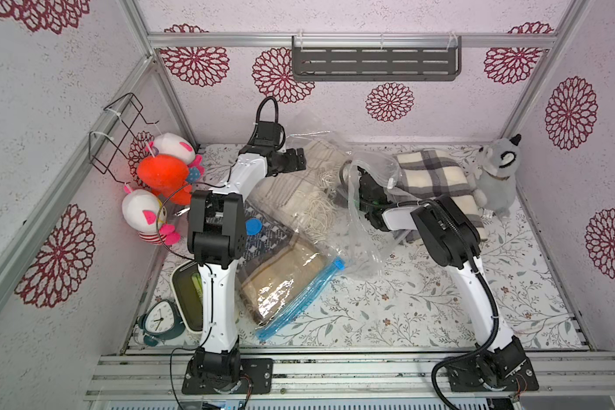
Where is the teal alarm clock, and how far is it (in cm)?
(164, 320), 79.6 cm
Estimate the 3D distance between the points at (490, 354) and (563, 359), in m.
0.282
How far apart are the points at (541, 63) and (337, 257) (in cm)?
86.1
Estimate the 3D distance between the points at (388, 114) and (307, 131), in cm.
30.9
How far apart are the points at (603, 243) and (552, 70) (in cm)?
52.7
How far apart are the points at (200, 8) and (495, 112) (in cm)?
101.1
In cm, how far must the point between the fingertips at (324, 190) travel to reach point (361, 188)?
19.3
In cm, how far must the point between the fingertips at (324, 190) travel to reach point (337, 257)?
24.7
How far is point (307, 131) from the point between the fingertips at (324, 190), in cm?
27.6
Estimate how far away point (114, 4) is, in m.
0.835
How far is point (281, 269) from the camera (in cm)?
86.2
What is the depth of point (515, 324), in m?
0.832
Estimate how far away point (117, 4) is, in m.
0.842
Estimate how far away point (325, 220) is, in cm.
99.7
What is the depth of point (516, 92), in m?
1.112
